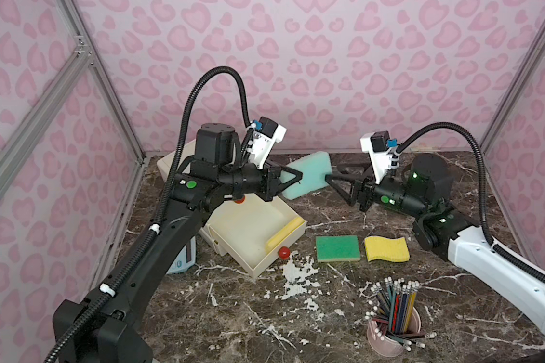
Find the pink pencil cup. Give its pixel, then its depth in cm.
(382, 346), 82.5 cm
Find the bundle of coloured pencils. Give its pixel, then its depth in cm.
(391, 303), 77.7 cm
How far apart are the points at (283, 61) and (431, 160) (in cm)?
57.6
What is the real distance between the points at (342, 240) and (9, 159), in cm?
77.3
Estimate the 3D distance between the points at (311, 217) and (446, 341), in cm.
46.4
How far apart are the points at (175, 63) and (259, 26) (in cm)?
26.6
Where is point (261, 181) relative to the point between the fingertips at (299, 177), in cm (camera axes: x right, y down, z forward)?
-7.2, 0.8, -7.3
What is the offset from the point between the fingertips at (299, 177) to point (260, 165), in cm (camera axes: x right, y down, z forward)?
-7.3, -2.0, -7.7
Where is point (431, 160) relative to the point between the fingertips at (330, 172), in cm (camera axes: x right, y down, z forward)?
15.9, -1.8, -12.7
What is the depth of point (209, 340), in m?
0.849
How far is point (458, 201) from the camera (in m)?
1.100
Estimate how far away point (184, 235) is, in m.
0.525
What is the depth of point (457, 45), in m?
0.984
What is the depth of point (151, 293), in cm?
47.9
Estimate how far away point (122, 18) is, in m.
0.918
